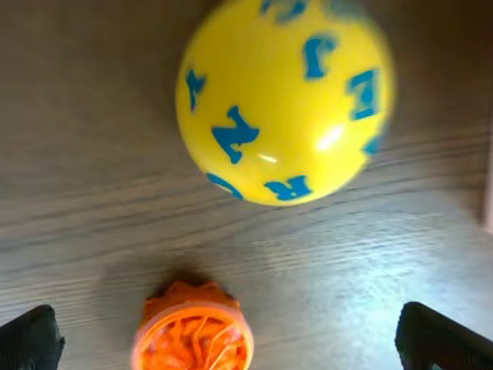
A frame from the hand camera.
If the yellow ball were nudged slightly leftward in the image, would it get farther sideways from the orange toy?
no

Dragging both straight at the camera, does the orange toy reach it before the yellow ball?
no

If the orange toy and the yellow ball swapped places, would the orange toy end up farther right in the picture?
yes

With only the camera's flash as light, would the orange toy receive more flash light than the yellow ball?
no

